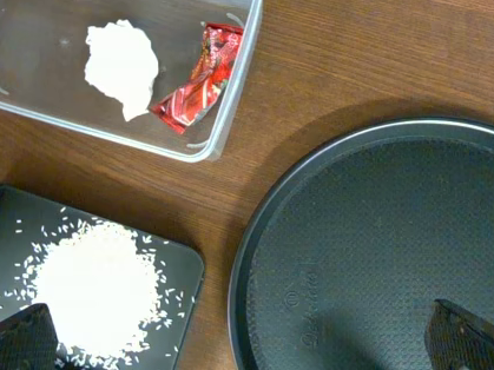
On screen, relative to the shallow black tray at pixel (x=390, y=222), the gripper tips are lower.
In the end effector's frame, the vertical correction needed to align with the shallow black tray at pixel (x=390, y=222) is 12.2 centimetres down.
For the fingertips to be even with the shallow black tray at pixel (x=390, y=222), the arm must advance 24.9 centimetres.
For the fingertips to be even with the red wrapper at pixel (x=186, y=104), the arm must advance 30.2 centimetres.
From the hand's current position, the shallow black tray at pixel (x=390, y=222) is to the right.
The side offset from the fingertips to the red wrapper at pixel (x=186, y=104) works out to 5.7 centimetres left.
